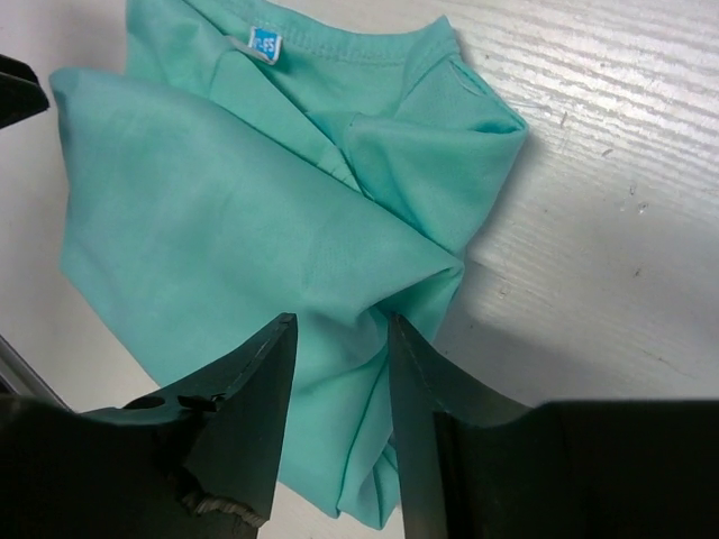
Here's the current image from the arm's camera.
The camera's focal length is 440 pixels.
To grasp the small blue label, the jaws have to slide left.
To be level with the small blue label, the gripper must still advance 134mm.
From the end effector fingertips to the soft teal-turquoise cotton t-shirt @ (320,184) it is 62mm.
